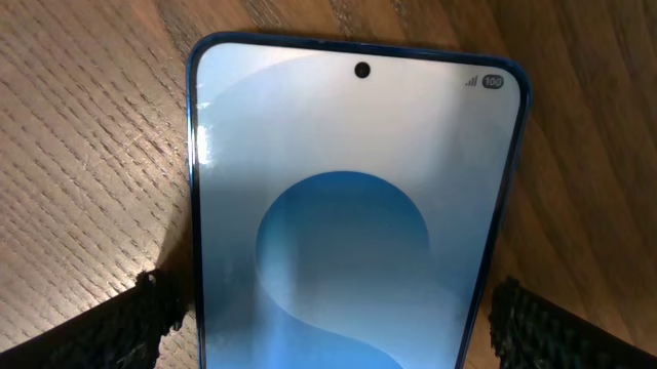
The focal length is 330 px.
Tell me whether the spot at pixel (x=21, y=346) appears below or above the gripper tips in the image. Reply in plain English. In the image, the spot at pixel (x=21, y=346) is below the gripper tips.
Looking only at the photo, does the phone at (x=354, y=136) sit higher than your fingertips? Yes.
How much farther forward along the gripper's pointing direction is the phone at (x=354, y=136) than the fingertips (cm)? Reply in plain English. The phone at (x=354, y=136) lies ahead of the gripper tips, along the gripper axis, by 0.6 cm.
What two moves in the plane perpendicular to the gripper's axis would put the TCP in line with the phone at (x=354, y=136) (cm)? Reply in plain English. The alignment correction needed for the phone at (x=354, y=136) in the tool frame is 0.7 cm right and 4.7 cm up.
